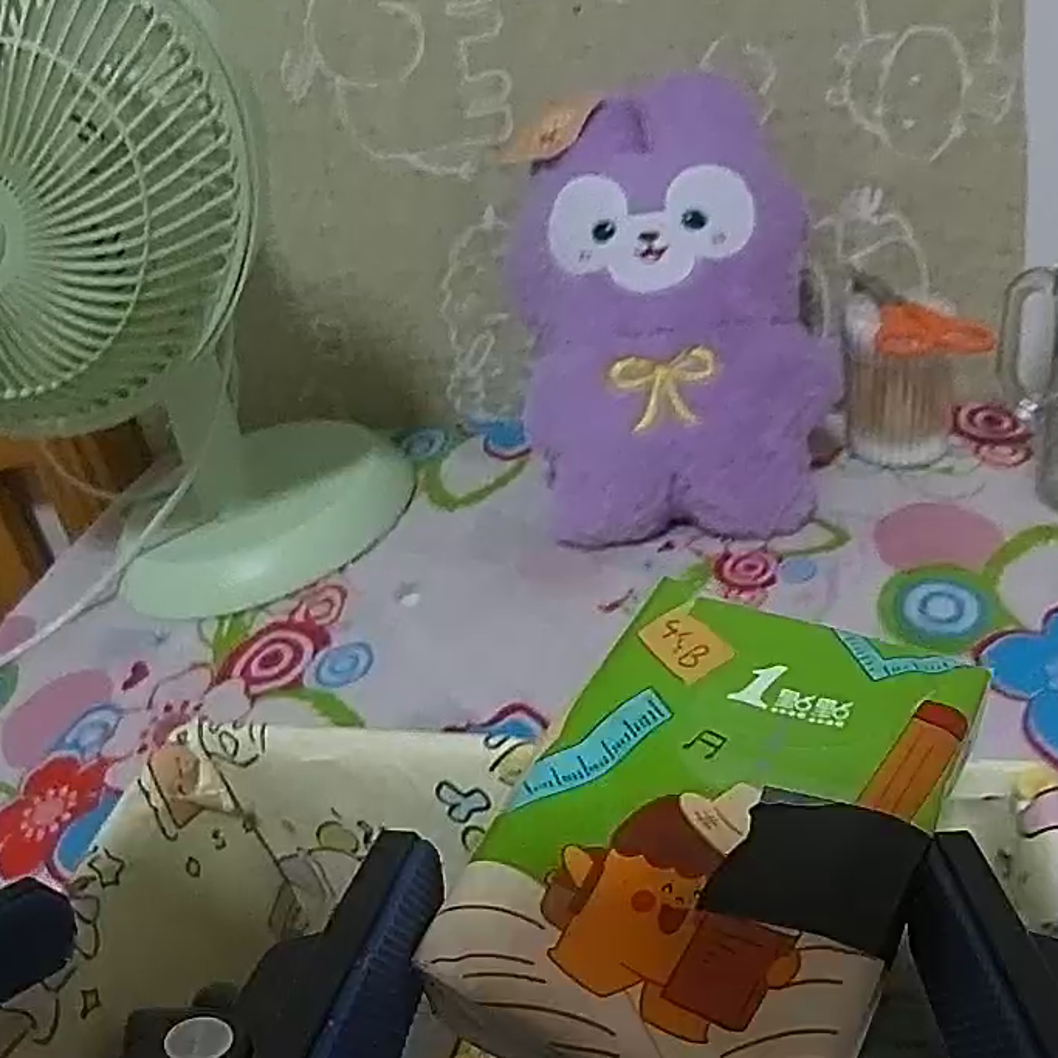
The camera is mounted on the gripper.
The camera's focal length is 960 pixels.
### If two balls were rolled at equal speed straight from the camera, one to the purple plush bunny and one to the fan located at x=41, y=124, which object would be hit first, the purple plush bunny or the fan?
the fan

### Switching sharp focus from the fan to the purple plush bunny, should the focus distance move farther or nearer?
farther

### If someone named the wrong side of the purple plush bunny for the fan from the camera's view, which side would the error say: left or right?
right

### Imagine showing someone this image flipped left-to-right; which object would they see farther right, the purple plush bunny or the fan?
the fan

